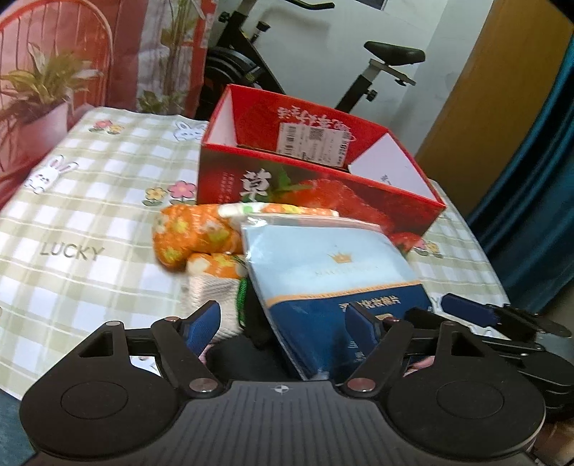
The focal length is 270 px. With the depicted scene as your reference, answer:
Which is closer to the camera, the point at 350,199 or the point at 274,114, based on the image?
the point at 350,199

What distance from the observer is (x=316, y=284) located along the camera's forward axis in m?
0.212

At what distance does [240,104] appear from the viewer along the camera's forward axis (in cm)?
40.5

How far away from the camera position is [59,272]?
0.226 meters

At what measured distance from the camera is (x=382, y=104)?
3.864 ft

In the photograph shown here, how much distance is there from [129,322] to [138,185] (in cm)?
21.3

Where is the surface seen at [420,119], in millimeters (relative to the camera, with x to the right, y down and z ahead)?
(547, -492, 884)

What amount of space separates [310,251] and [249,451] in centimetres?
20.7

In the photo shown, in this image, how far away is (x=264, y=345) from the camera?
8.02 inches

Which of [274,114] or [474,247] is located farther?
[474,247]

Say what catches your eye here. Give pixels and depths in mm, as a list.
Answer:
- orange floral plush [190,233]: 256 mm

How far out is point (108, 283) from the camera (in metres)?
0.244

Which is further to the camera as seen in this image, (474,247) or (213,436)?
(474,247)

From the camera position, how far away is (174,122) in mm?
503

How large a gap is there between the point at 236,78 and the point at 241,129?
0.733 meters

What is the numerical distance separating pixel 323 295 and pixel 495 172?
90.1 centimetres

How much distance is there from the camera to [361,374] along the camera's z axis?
0.064 metres

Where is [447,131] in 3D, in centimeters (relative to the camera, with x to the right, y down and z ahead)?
(51.4, -35.1, 67.0)
